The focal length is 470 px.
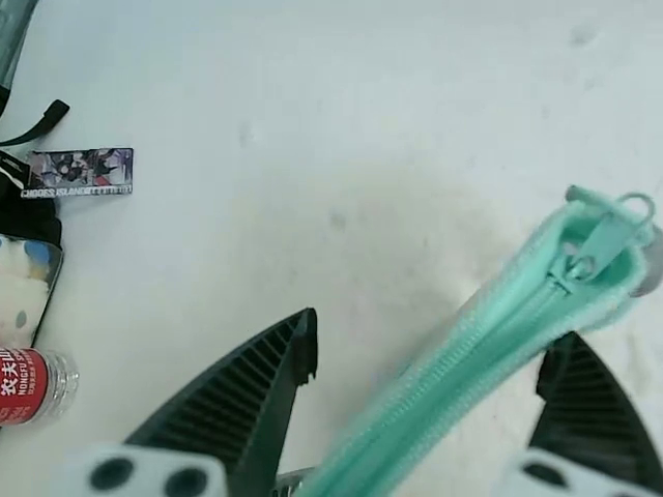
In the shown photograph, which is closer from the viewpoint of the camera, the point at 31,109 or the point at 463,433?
the point at 463,433

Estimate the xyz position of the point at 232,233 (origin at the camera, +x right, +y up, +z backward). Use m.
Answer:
(-0.091, 0.013, -0.394)

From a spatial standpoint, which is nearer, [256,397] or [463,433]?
[256,397]

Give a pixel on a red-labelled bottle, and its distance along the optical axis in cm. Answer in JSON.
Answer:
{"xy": [32, 385], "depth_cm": 38.3}

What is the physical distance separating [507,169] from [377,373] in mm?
171

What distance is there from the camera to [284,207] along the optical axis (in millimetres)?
384

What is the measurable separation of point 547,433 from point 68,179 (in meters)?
0.485

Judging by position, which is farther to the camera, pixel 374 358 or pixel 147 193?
pixel 147 193

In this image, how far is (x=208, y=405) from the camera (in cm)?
9.1

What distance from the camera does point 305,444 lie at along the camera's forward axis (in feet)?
1.105

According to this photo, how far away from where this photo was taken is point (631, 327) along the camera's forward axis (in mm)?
289

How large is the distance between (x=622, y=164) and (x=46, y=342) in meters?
0.499

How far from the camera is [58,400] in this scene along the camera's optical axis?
0.408m

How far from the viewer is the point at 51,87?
50.8 cm

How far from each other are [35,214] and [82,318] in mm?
118

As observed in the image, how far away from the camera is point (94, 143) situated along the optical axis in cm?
46.8

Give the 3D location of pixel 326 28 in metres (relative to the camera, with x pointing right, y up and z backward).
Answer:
(-0.012, 0.191, -0.406)

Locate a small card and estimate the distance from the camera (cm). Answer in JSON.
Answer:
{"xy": [82, 172], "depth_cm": 45.5}

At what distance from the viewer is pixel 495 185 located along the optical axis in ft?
1.089
